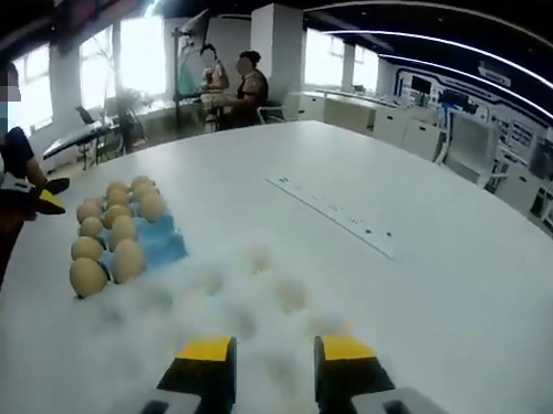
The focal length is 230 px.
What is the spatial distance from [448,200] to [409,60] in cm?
703.6

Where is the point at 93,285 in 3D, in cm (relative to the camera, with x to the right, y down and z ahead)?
(-18.0, 7.2, 16.6)

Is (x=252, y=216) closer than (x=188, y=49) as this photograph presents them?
Yes

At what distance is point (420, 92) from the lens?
4.234m

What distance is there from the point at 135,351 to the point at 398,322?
0.244 m

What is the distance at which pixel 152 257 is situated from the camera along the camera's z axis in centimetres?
21.7

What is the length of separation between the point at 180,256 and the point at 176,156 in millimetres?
459

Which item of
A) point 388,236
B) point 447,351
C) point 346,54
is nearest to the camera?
point 447,351

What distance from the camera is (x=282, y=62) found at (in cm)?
369.5

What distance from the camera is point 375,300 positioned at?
0.218 metres

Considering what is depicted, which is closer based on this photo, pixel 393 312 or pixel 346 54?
pixel 393 312

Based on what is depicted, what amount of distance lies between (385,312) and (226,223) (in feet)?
0.785

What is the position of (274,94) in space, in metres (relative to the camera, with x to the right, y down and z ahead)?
(-0.016, -1.160, 2.194)

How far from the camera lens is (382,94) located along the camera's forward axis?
18.659 ft

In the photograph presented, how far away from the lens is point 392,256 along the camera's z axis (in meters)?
0.279

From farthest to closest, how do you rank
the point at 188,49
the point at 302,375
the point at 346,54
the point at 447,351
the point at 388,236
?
the point at 346,54
the point at 188,49
the point at 388,236
the point at 447,351
the point at 302,375

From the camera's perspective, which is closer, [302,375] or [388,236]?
[302,375]

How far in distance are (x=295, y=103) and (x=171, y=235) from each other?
135.97 inches

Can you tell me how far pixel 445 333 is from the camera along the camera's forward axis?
0.171 metres

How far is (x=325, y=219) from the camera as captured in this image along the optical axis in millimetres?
350

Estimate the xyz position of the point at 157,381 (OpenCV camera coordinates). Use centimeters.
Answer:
(-8.5, 12.1, 11.4)

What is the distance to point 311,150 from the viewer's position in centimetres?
65.1

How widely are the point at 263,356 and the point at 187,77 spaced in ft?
6.721
